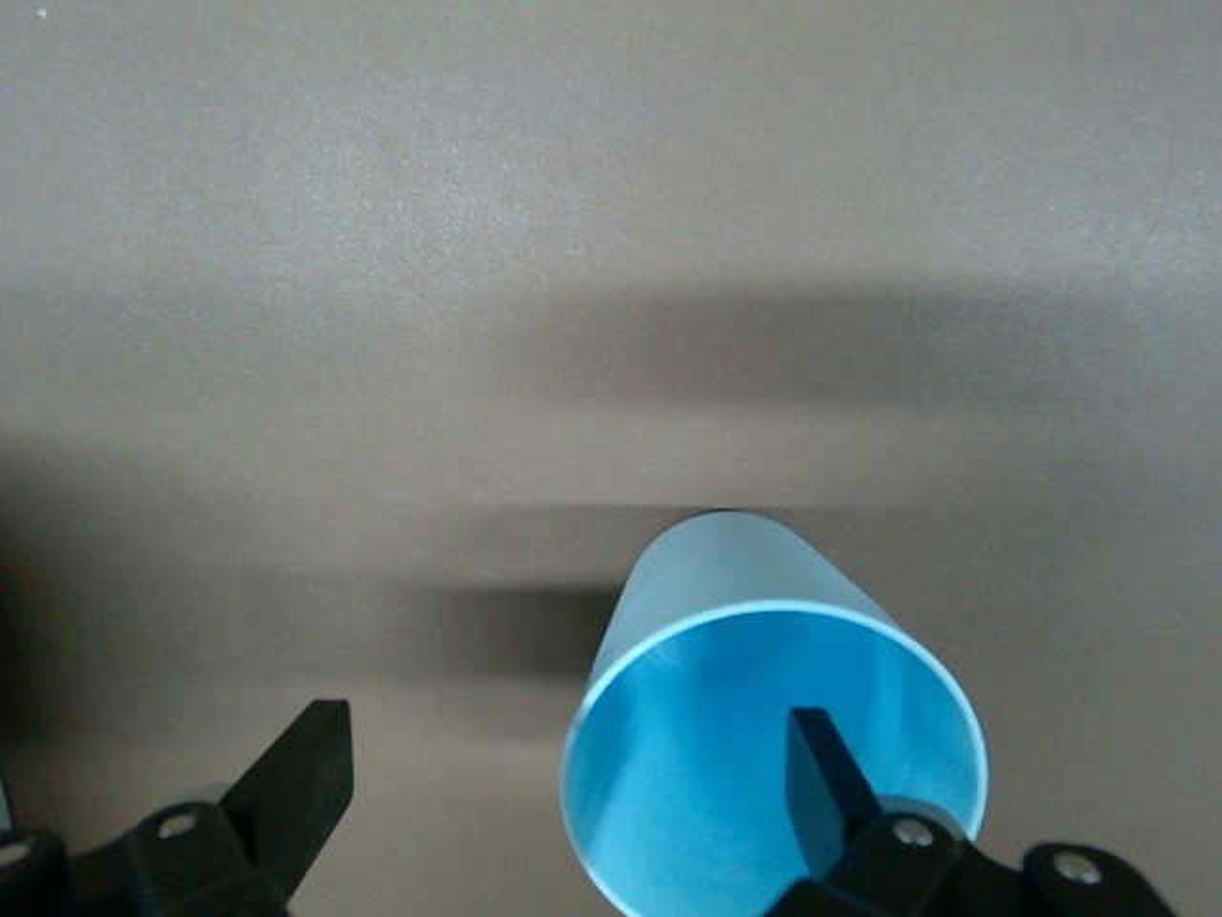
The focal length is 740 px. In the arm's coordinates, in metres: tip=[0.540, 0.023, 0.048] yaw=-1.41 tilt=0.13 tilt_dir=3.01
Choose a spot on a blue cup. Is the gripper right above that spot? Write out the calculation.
Blue cup: at (652, 801)
Spot straight below the gripper: (570, 746)
Offset right in the picture ≈ 0.018 m
Offset up in the picture ≈ -0.015 m
Picture right, in the arm's axes = (cos(yaw), sin(yaw)) = (cos(-1.41), sin(-1.41)) = (0.160, -0.987)
Picture up, in the arm's axes = (-sin(yaw), cos(yaw)) = (0.987, 0.160)
Move = offset right × picture right + offset up × picture up = 0.018 × (0.160, -0.987) + (-0.015) × (0.987, 0.160) = (-0.012, -0.020) m
New position = tip + move = (0.540, 0.023) + (-0.012, -0.020) = (0.528, 0.003) m
Distance to move = √((-0.012)² + (-0.020)²) = 0.023 m
Lined up (within 0.02 m)? 0.023 ≥ 0.02, so no
